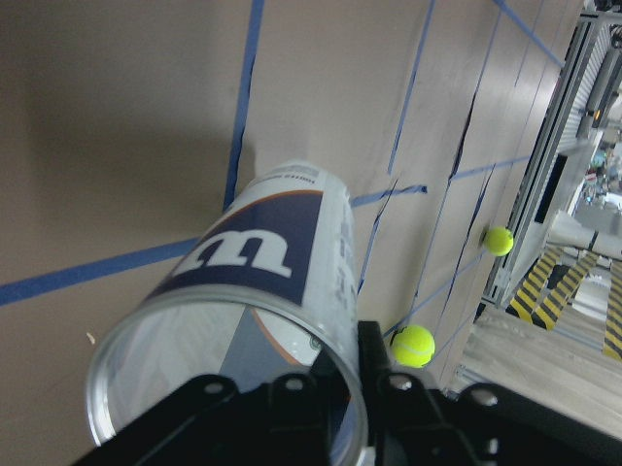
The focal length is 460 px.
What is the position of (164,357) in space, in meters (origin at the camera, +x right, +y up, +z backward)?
(-0.057, -0.047, -0.169)

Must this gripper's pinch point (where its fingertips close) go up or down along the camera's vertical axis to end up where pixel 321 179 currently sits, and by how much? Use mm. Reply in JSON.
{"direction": "up", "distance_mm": 63}

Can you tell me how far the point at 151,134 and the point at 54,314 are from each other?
0.101m

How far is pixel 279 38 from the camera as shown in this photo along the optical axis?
0.283 metres

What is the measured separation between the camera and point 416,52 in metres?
0.448

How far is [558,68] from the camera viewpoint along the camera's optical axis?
111.1cm

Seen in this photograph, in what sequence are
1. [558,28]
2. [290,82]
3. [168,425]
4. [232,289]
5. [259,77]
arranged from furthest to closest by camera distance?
[558,28], [290,82], [259,77], [232,289], [168,425]

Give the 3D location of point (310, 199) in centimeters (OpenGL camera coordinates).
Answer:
(-0.4, 1.3, -18.9)

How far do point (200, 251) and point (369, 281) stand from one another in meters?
0.437

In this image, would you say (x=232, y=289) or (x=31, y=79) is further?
(x=31, y=79)

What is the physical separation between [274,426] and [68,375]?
20.4cm

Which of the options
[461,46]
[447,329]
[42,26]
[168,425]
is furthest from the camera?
[447,329]

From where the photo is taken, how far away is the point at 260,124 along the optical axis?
298 mm

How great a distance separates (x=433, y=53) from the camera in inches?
18.97

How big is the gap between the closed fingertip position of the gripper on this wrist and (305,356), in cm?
3.2

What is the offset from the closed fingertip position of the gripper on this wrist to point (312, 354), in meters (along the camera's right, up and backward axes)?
(-0.014, -0.010, -0.019)

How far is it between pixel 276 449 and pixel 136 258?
199 mm

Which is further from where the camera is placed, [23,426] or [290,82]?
[290,82]

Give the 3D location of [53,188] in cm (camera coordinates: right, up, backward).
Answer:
(-11.8, 1.9, -20.1)

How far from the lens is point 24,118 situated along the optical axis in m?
0.181

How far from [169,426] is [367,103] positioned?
35.2 cm

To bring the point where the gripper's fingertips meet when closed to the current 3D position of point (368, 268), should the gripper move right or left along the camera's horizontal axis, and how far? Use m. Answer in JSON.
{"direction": "right", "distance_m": 0.049}

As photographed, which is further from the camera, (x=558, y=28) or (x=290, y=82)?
(x=558, y=28)

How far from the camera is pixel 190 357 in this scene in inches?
7.03

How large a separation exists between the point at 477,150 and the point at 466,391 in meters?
0.719

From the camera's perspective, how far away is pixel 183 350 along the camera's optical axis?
0.177 m

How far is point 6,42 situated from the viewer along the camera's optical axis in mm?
166
